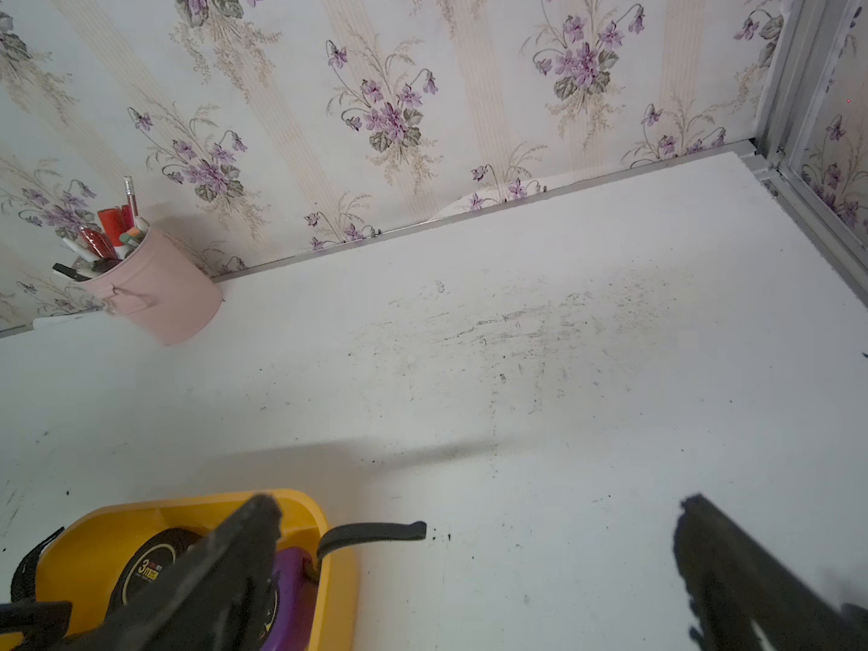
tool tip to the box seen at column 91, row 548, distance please Roughly 41.0 cm.
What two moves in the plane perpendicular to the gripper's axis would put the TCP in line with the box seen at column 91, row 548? Left: 30.6 cm; down: 23.5 cm.
